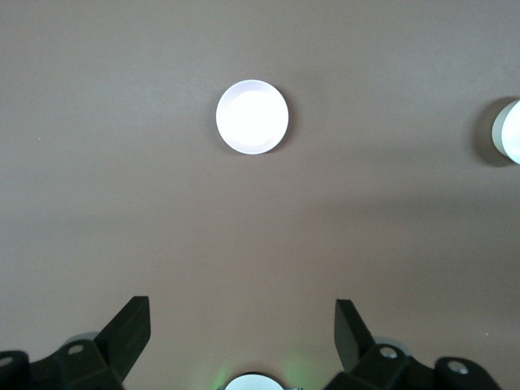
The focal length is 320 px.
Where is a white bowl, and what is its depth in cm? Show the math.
Position in the image: (252, 109)
Edge pixels: (252, 80), (252, 153)
Apparent size = 153 - 80 = 73 px
True size ≈ 12.3 cm
Distance from the camera = focal length * true size / apparent size = 320 * 12.3 / 73 = 53.9 cm
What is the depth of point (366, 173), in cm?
56.8
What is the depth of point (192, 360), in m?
0.692
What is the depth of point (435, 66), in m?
0.518
